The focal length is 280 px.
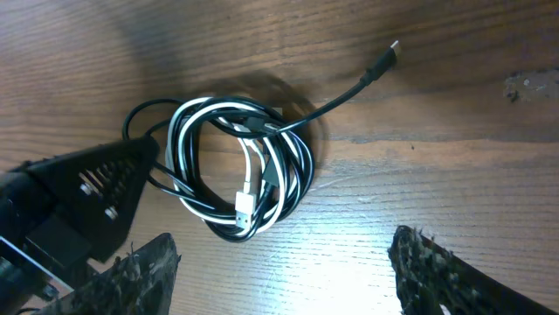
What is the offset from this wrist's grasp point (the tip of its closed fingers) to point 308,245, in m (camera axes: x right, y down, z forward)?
(0.023, 0.030, 0.111)

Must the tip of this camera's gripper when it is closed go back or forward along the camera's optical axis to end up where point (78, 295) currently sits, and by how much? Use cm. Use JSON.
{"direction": "back", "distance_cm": 3.4}

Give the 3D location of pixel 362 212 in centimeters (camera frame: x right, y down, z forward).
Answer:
(5.7, 3.8, 18.9)

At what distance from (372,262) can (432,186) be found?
0.209 ft

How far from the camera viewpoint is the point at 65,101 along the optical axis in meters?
0.300

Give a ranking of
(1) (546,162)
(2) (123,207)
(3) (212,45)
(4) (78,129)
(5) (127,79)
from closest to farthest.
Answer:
(1) (546,162) → (2) (123,207) → (3) (212,45) → (5) (127,79) → (4) (78,129)

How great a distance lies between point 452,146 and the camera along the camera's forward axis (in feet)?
0.543

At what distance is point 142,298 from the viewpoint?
0.247 feet

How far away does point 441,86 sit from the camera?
165 millimetres

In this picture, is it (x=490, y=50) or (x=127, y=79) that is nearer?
(x=490, y=50)

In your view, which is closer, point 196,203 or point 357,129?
point 357,129

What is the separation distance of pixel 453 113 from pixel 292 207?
11.7 centimetres

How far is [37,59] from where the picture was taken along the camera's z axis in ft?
1.025

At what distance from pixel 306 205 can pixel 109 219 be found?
0.129 m

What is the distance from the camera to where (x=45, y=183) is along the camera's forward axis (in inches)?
5.88

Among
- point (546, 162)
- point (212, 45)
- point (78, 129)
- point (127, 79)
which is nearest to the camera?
point (546, 162)

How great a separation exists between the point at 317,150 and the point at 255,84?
0.068 m

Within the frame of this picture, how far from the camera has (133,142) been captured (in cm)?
20.3

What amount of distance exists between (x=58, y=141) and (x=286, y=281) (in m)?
0.289

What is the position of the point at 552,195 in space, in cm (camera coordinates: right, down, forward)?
(14.7, 2.1, 15.0)

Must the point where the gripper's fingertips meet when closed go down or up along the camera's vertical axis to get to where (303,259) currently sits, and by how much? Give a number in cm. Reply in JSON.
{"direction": "down", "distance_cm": 4.1}

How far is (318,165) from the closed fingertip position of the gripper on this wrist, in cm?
11.1

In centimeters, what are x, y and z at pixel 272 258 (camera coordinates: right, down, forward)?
(-0.4, 7.9, 21.9)

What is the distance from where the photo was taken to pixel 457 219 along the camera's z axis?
168mm

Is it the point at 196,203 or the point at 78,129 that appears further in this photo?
the point at 78,129

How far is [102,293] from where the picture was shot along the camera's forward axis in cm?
6.1

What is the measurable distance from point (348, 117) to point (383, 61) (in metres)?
0.040
